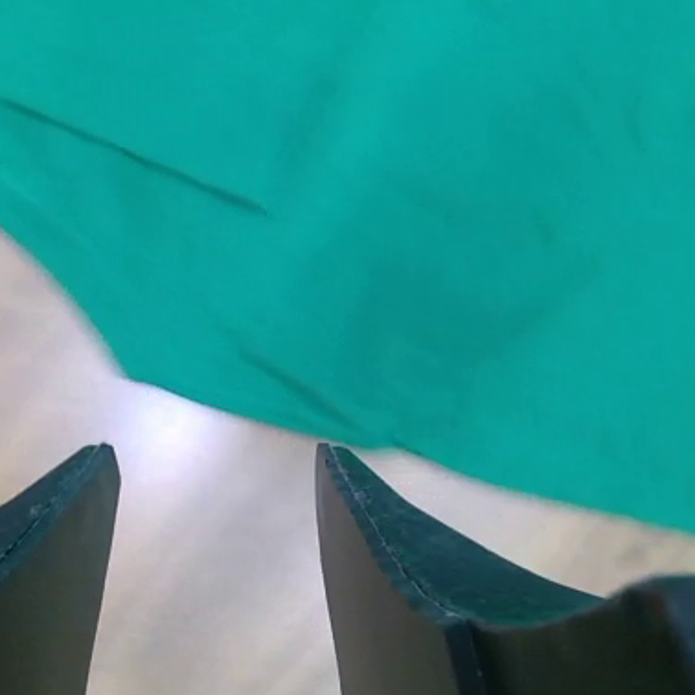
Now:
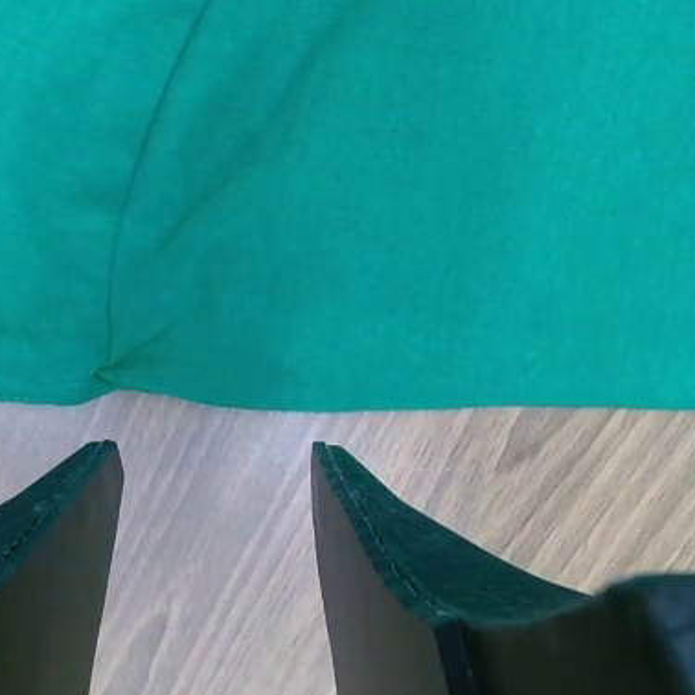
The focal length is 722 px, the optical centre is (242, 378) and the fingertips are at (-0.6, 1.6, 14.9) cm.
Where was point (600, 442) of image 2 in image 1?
[685, 560]
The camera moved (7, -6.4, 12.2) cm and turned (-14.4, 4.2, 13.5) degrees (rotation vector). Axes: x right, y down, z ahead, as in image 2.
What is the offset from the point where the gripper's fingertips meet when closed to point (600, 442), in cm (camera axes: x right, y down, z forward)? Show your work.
Match in image 1: (685, 560)
Lens distortion: small
With the camera's turn undone = (685, 560) rotated by (14.4, -4.2, -13.5) degrees = (618, 277)
Parallax in y = 277 - 442 = -165 px
Pixels from centre = 277 - 378 = -101 px
Depth = (focal length * move down - pixels from centre * move ahead) / parallax = (722 * (-6.4) - (-101) * 12.2) / (-165) = (-4620.8 - (-1232.2)) / (-165) = -3388.6 / (-165) = 20.5 cm
Right of the camera = (x - centre x) * depth / focal length = (600 - 242) * 20.5 / 722 = 10.2 cm
Down from the camera = (y - centre y) * depth / focal length = (442 - 378) * 20.5 / 722 = 1.8 cm
Offset = (right, down, depth) - fingertips = (10.2, 1.8, 20.5) - (-0.6, 1.6, 14.9) = (10.8, 0.2, 5.6) cm
Is that point where the fingertips would close? no
